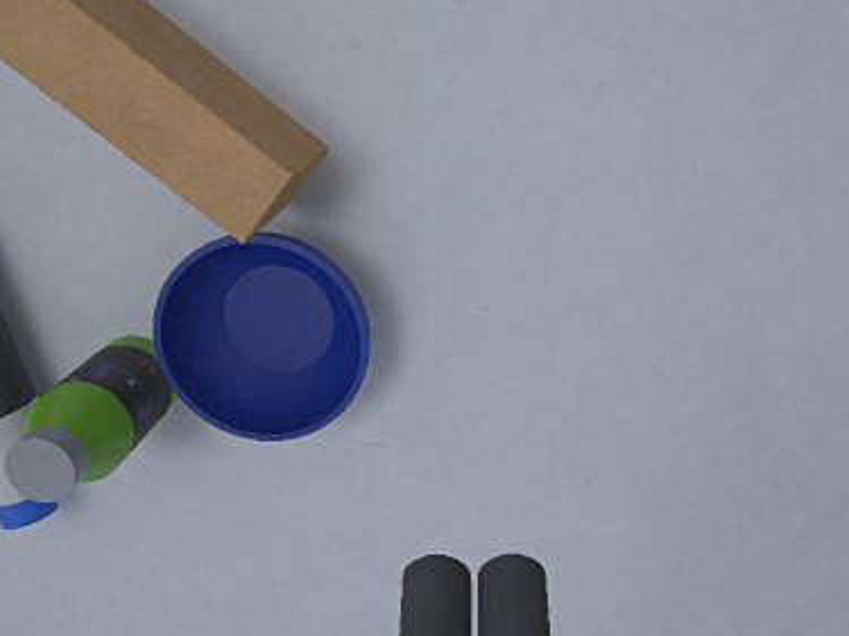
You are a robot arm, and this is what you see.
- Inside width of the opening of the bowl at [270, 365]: 9.5 cm
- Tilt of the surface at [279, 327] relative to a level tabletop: 0°
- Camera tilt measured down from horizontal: 71°
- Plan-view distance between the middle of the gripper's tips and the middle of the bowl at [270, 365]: 14.9 cm
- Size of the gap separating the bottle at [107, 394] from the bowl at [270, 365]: 1.1 cm
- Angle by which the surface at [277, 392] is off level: 45°
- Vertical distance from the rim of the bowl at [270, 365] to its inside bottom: 3.5 cm
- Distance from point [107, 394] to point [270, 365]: 8.7 cm
